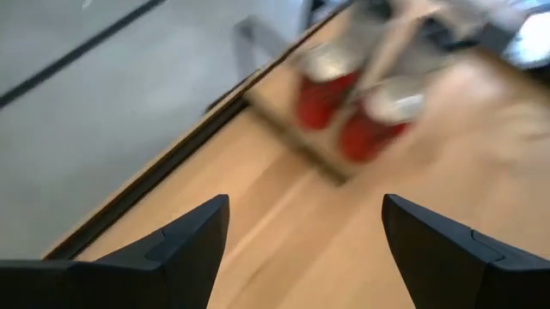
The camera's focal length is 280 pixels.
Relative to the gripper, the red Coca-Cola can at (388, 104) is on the right.
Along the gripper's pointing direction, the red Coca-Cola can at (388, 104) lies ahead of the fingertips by 18.7 centimetres.
